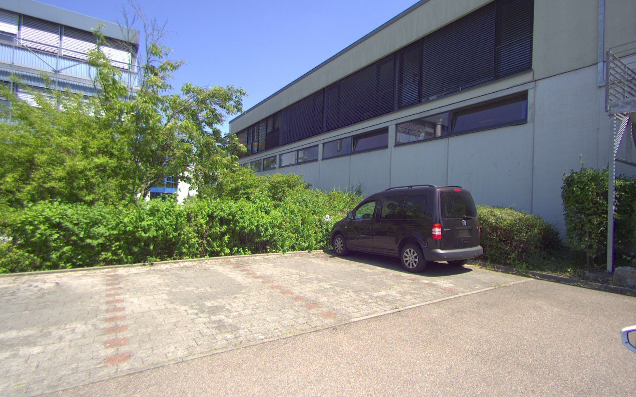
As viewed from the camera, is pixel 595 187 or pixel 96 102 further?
pixel 96 102

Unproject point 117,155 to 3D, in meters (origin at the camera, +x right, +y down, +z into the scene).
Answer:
(-5.41, -1.16, 8.70)

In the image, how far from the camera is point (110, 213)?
283 inches

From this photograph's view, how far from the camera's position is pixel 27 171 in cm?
754

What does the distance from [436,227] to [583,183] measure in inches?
122

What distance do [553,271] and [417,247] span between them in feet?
8.94

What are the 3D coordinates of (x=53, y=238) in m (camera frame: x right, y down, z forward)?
(-5.65, 0.76, 6.89)

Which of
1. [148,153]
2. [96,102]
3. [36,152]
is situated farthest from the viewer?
[148,153]

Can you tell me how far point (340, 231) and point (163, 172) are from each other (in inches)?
197

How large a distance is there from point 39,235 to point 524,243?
10311 mm

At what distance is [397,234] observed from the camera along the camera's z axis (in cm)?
745

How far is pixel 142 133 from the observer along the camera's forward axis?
25.2 feet

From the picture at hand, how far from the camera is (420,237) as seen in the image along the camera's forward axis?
684 cm

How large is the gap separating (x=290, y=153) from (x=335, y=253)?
16210mm

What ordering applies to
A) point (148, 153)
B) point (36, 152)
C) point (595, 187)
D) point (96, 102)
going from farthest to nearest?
point (148, 153)
point (96, 102)
point (36, 152)
point (595, 187)

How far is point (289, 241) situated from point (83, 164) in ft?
17.6

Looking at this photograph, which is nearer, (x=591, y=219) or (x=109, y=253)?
(x=591, y=219)

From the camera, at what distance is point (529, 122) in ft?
31.5

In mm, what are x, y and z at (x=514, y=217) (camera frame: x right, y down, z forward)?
(4620, 385, 7768)

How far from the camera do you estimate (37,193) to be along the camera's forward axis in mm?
7719

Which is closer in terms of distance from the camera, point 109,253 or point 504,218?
point 109,253

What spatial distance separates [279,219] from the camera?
962cm

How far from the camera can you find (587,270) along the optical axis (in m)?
6.41
